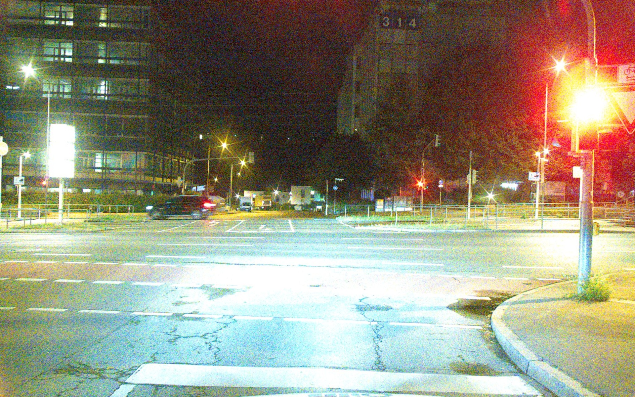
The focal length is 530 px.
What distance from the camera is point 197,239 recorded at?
19.3 metres

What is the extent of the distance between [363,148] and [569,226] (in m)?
35.7

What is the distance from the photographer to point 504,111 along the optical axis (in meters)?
52.1

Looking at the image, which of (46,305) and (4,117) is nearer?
(46,305)

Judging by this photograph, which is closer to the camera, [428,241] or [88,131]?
[428,241]

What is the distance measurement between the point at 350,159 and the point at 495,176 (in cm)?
1665

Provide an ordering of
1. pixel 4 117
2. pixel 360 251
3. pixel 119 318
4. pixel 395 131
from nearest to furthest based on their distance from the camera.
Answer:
pixel 119 318 → pixel 360 251 → pixel 395 131 → pixel 4 117

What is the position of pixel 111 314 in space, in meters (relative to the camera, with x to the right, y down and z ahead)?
(-2.72, 1.47, 6.89)

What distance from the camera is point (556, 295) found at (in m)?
8.96

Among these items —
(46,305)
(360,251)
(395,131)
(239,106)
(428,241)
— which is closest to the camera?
(46,305)

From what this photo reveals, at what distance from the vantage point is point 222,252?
14871 mm

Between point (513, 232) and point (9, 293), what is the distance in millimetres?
19282

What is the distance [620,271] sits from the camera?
12.7m

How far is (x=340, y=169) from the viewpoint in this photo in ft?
191

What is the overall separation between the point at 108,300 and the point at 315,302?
9.91ft

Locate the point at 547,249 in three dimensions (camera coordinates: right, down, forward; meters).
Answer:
(7.17, 1.64, 17.00)

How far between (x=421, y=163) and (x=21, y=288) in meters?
45.3

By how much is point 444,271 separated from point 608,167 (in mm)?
58294

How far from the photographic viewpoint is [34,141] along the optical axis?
57957mm

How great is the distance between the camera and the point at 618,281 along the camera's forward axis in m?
10.3

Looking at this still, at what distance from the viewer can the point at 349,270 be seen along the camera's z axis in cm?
1182

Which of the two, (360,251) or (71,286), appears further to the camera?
(360,251)

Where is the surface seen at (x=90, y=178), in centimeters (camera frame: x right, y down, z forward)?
(-2567, -178, 5890)
